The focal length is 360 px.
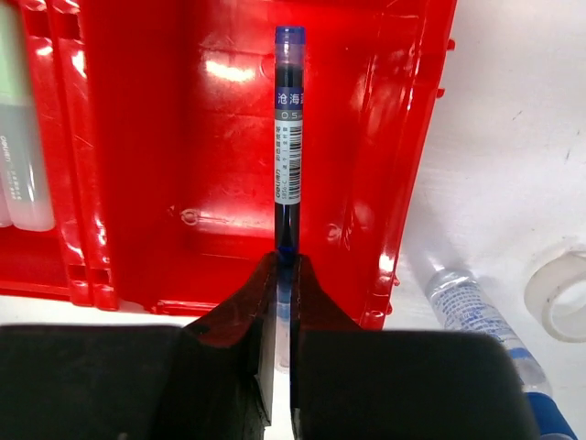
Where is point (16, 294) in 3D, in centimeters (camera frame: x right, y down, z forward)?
(-15.2, 4.1, 19.0)

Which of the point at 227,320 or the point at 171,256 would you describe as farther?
the point at 171,256

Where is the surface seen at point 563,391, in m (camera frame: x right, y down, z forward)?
(0.195, 0.129, 0.264)

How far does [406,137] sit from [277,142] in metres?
0.044

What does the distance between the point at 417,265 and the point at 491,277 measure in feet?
0.160

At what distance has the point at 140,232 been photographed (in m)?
0.158

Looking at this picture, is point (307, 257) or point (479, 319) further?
point (479, 319)

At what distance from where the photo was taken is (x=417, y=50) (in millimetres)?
111

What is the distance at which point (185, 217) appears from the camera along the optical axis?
0.679 feet

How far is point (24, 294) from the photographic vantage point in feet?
0.622

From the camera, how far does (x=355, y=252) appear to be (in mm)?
179

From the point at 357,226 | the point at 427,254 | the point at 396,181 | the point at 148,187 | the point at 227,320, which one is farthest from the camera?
the point at 427,254

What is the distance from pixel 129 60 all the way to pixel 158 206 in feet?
0.222

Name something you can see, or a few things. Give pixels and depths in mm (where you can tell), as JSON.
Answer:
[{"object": "dark blue pen", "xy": [287, 137], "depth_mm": 123}, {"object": "glossy red tray", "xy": [137, 137], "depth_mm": 145}, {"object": "clear blue-printed bottle", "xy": [472, 308]}]

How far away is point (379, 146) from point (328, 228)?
0.238 feet

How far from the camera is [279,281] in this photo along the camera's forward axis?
0.363ft

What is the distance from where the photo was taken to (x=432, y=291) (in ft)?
0.748

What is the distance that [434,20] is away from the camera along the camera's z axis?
107 millimetres
